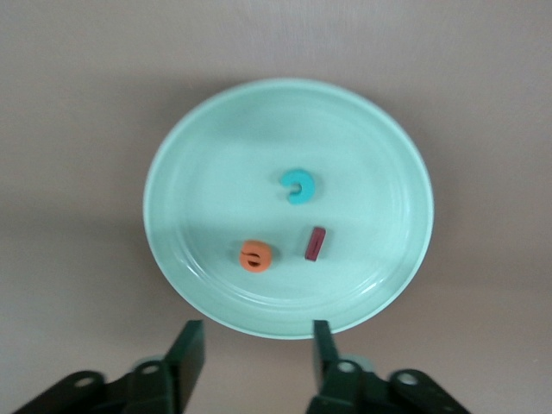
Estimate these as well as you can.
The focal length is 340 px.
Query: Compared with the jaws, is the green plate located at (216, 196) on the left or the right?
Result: left
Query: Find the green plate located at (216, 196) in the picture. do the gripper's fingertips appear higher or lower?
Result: lower
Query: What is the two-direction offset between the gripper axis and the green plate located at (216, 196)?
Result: left by 3.6 centimeters; up by 6.6 centimeters
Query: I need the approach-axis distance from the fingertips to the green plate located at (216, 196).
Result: about 8.7 centimeters
